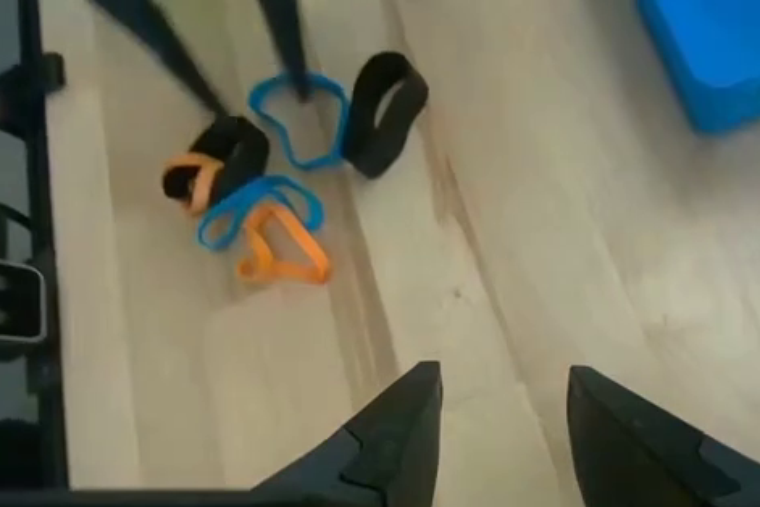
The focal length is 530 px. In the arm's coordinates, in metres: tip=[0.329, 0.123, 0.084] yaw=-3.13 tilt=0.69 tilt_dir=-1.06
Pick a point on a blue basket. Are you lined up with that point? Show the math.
Blue basket: at (749, 37)
Where the gripper would land, going straight down: (578, 399)
Offset right in the image ≈ 0.072 m
Offset up in the image ≈ 0.135 m
Image right, in the arm's axes = (cos(yaw), sin(yaw)) = (cos(-3.13), sin(-3.13)) = (-1.000, -0.012)
Image up, in the arm's axes = (-sin(yaw), cos(yaw)) = (0.012, -1.000)
Move = offset right × image right + offset up × image up = 0.072 × (-1.000, -0.012) + 0.135 × (0.012, -1.000) = (-0.070, -0.136) m
Target = tip + move = (0.329, 0.123) + (-0.070, -0.136) = (0.259, -0.013) m
Length of the move = √((-0.070)² + (-0.136)²) = 0.153 m
Lined up (within 0.02 m)? 0.153 ≥ 0.02, so no
